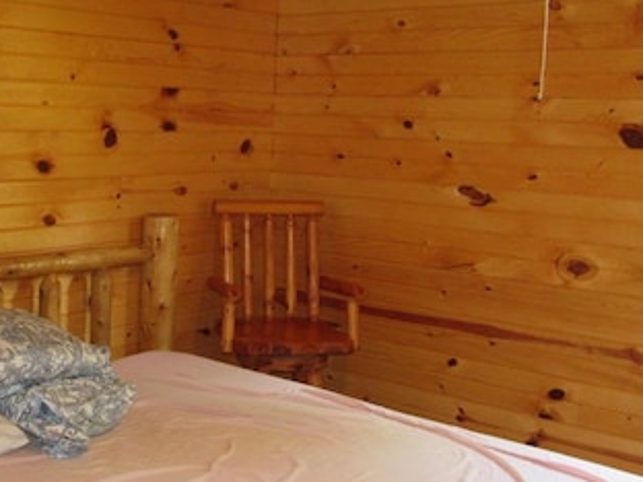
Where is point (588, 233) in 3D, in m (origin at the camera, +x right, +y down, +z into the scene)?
(0.88, -0.02, 3.30)

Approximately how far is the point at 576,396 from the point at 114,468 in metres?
1.78

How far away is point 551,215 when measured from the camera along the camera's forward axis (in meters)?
3.37

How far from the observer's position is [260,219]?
12.8ft

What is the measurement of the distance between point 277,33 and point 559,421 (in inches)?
75.6

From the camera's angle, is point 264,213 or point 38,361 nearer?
point 38,361

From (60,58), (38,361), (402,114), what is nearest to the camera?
(38,361)

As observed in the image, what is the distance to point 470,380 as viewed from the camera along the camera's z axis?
3589 mm

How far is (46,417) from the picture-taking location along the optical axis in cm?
230

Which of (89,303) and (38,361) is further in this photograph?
(89,303)

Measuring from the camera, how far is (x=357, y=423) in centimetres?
266

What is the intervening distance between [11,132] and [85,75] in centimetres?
37

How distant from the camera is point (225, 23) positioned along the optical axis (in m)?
3.77

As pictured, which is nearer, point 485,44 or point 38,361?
point 38,361

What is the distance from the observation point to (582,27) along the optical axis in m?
3.28

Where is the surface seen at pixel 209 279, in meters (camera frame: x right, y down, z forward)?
(-0.44, 0.15, 3.69)

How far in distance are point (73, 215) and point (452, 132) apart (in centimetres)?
141

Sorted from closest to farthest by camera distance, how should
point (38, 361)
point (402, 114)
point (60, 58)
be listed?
1. point (38, 361)
2. point (60, 58)
3. point (402, 114)

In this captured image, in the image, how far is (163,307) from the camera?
3382mm

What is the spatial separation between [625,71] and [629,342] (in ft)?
2.88

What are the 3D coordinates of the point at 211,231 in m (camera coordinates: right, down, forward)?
(-0.45, -0.04, 3.80)

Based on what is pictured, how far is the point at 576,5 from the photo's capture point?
3288 mm

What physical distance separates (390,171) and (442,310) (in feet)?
1.88
